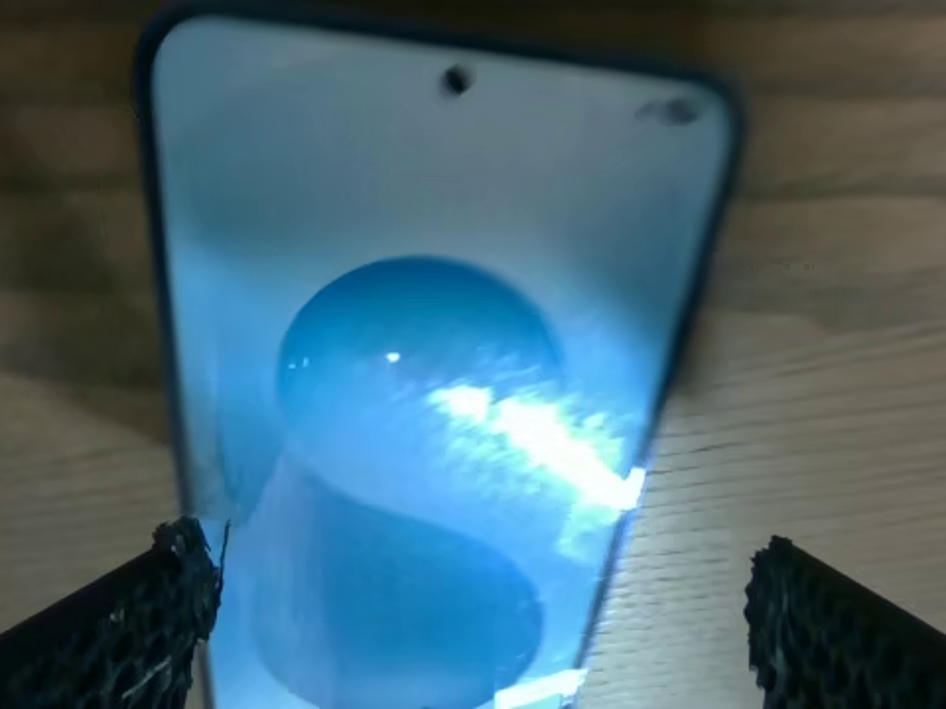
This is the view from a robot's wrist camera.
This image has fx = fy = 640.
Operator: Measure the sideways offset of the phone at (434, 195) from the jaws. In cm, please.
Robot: 0.5 to the left
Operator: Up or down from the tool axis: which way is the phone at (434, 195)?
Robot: up
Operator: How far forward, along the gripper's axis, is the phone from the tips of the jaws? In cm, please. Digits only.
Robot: 1.6
